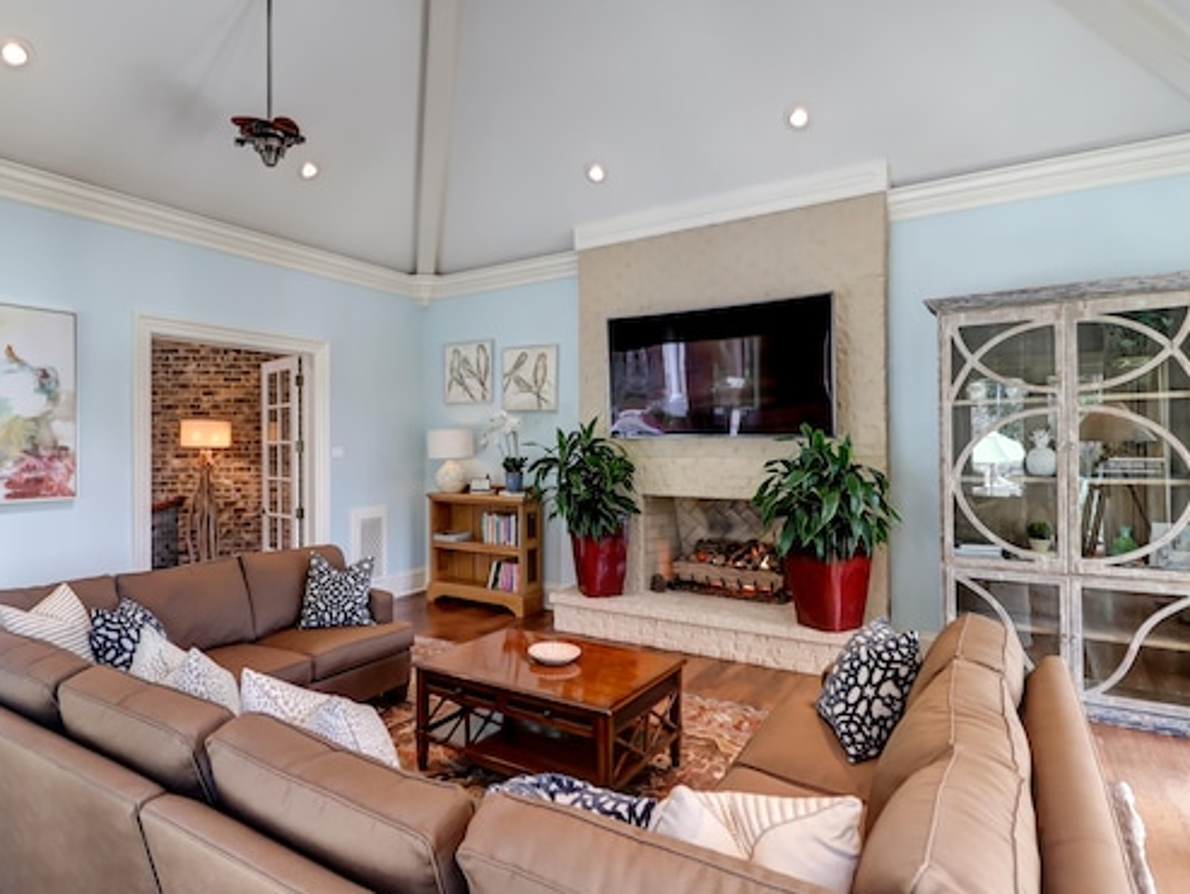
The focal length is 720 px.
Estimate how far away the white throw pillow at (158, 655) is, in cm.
220.3
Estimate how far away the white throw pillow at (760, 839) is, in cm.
116.2
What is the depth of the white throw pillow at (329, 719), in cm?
168.7
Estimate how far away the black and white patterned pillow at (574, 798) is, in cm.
129.7
